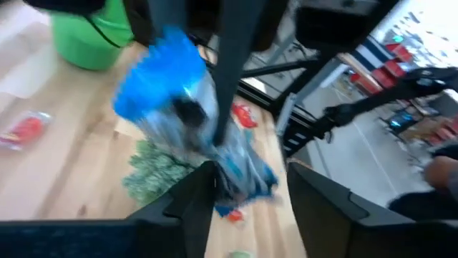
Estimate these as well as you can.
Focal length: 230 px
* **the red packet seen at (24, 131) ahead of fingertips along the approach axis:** 21.5 cm
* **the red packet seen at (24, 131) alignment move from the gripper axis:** left 31.1 cm and down 5.9 cm
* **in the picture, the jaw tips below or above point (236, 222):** above
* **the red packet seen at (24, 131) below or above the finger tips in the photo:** above
